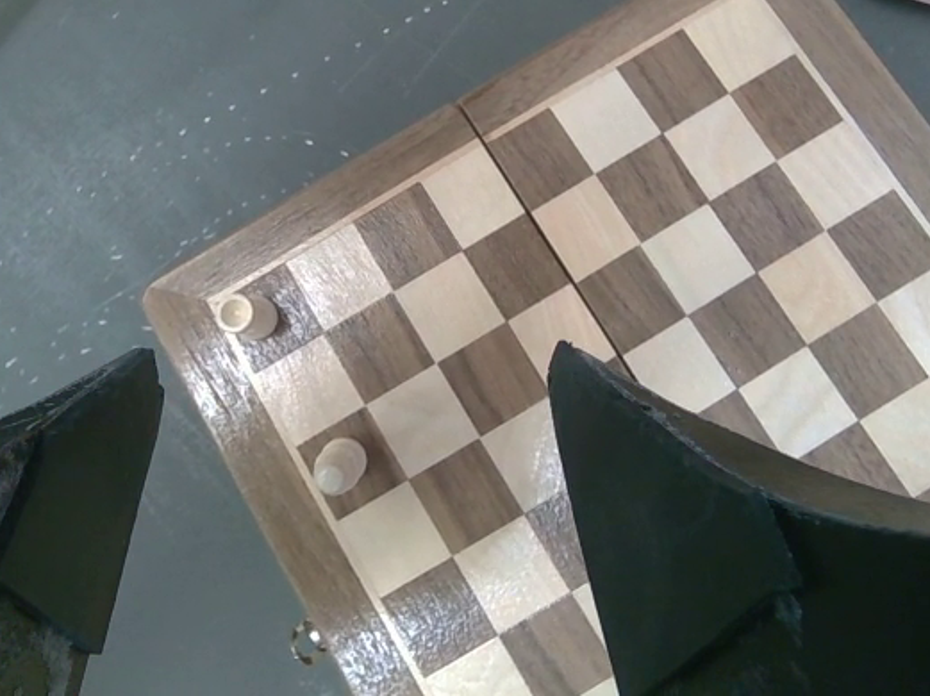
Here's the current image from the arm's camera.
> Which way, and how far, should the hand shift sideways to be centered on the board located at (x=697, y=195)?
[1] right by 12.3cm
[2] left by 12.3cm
1
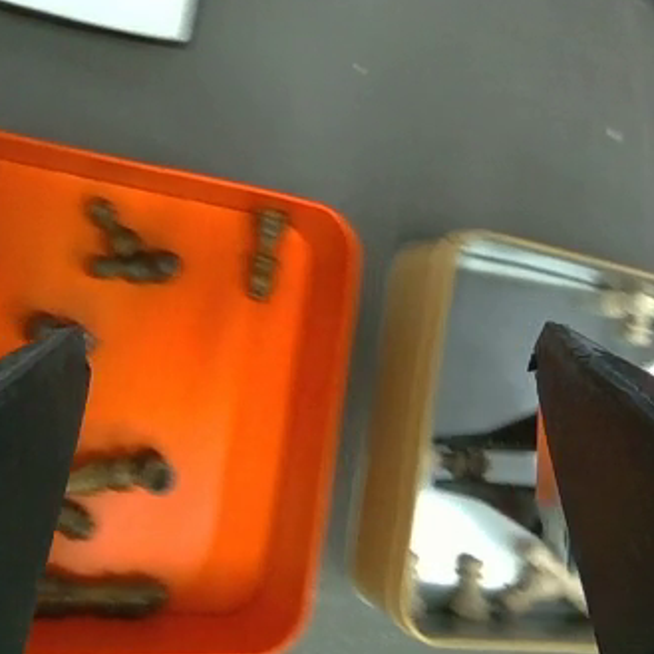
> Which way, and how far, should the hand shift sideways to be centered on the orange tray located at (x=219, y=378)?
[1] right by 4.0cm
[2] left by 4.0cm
2
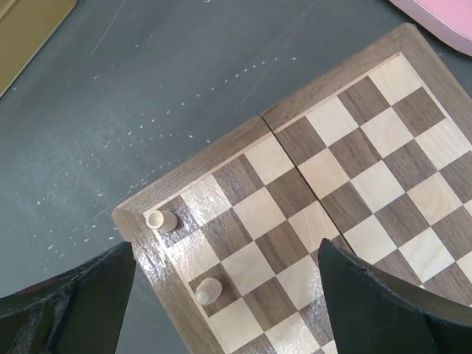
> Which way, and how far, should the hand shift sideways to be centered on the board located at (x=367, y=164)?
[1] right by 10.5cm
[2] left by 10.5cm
1
